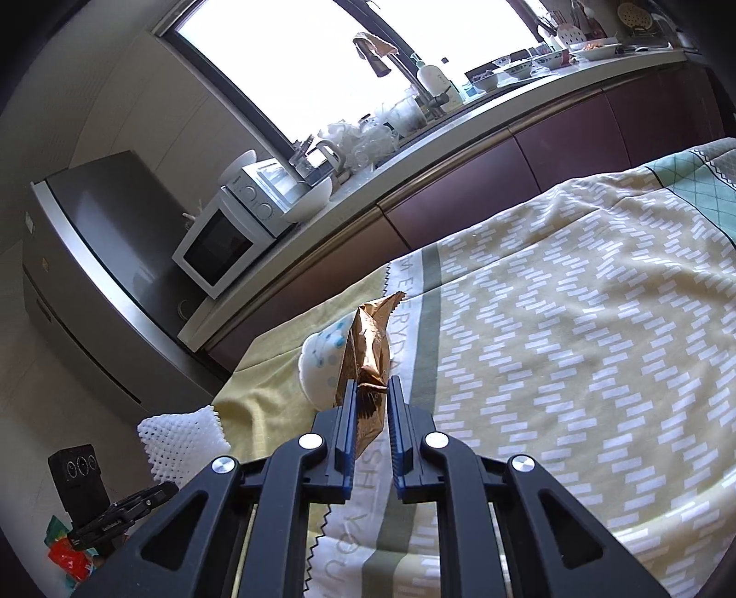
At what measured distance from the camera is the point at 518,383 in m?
0.15

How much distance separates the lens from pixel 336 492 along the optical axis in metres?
0.07

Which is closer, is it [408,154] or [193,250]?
[408,154]

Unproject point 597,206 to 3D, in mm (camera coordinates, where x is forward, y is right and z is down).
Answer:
(181, 207, -102)

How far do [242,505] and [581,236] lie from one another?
10.81 inches

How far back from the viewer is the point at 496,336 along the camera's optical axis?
7.47 inches

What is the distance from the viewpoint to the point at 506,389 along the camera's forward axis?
15.7 cm

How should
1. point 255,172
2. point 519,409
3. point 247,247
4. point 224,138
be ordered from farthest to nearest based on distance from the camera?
1. point 224,138
2. point 247,247
3. point 255,172
4. point 519,409

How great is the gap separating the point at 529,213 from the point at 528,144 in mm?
384

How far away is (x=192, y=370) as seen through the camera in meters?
0.80

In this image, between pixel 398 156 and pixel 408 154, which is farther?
pixel 398 156

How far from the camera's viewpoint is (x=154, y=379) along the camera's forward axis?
79.7 centimetres

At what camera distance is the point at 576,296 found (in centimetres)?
15.9

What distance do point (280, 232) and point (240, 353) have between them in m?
0.40

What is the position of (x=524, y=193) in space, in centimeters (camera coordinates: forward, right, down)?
(51.2, 34.0, -27.7)

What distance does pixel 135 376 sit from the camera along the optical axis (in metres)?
0.80

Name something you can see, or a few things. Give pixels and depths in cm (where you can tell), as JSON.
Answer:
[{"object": "cup", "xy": [321, 363], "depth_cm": 23.8}, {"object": "crumpled gold wrapper", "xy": [368, 340], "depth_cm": 13.2}, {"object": "grey fridge", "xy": [106, 257]}, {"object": "foam net", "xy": [180, 435]}]

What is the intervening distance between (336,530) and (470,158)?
619 mm
